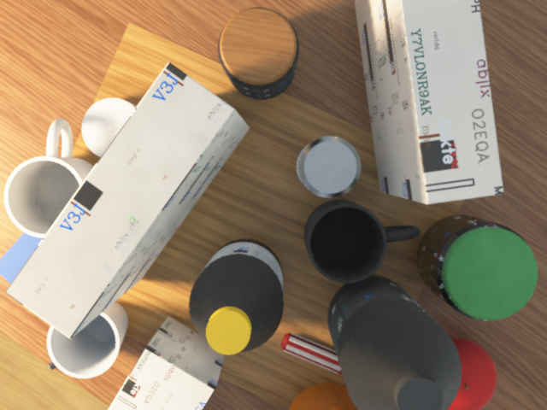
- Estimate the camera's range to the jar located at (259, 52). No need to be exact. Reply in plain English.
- The depth at the jar located at (259, 52) is 73 centimetres.
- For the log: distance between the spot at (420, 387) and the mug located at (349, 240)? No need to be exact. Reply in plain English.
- The spot at (420, 387) and the mug located at (349, 240) are 32 centimetres apart.
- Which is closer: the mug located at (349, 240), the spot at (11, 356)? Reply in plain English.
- Of the mug located at (349, 240) and the spot at (11, 356), nearest the camera position is the mug located at (349, 240).
